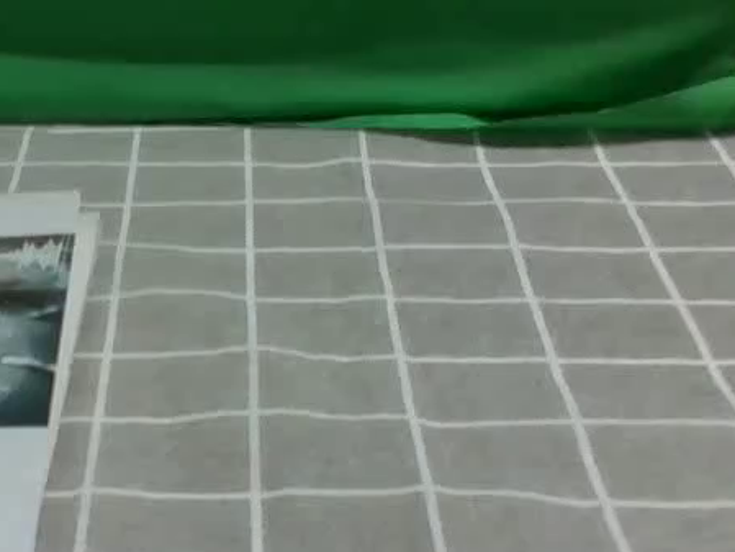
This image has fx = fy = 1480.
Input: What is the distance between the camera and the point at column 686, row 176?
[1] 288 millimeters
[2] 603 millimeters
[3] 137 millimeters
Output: 2
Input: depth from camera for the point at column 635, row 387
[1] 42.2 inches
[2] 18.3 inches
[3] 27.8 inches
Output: 2
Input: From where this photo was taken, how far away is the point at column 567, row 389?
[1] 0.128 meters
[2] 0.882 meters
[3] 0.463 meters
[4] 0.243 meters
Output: 3
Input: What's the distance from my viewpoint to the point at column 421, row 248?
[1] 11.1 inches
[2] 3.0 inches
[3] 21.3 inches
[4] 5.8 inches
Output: 3
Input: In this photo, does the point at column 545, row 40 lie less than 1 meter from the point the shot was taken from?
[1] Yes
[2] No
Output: 1
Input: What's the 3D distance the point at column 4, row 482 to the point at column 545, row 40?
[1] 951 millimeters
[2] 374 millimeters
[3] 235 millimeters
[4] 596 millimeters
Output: 2
